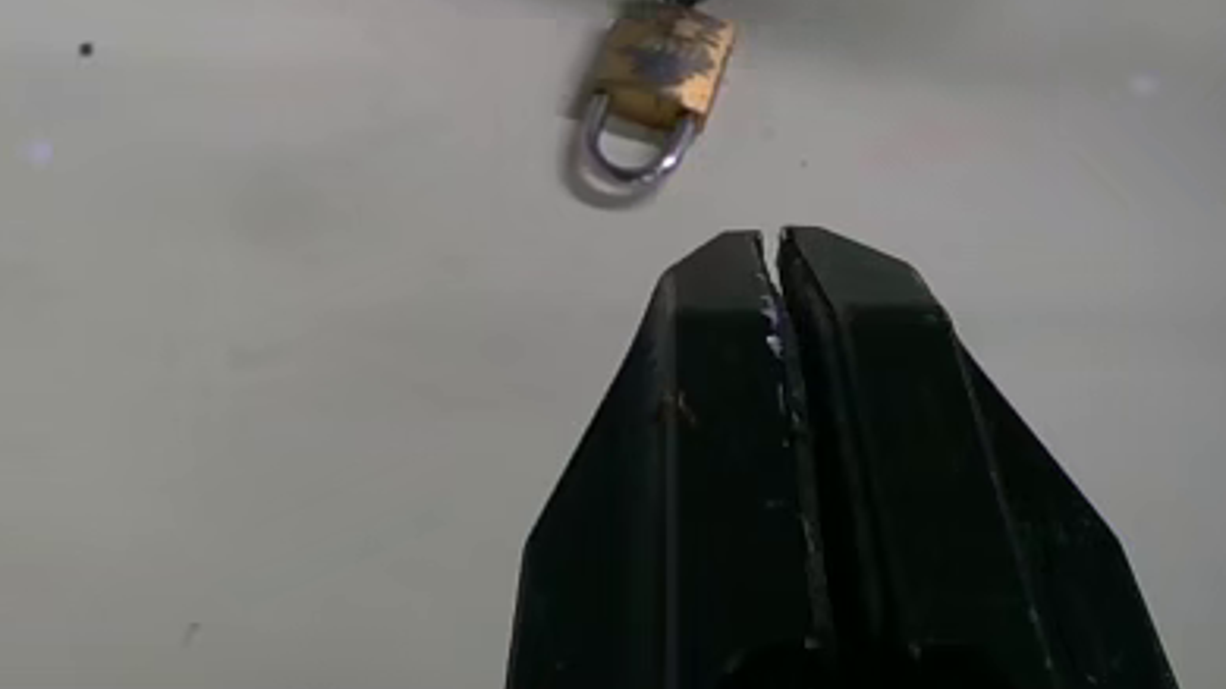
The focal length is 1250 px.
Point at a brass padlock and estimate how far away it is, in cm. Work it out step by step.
Location: (661, 61)
Endpoints: (600, 49), (715, 92)
Size in pixels = √((715 - 600)² + (92 - 49)²) = 123 px
Actual size ≈ 2.2 cm
Depth = focal length · actual size / size in pixels = 1250 · 2.2 / 123 = 22.4 cm
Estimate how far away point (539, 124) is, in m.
0.222
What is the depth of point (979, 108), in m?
0.232
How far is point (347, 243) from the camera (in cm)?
20.4
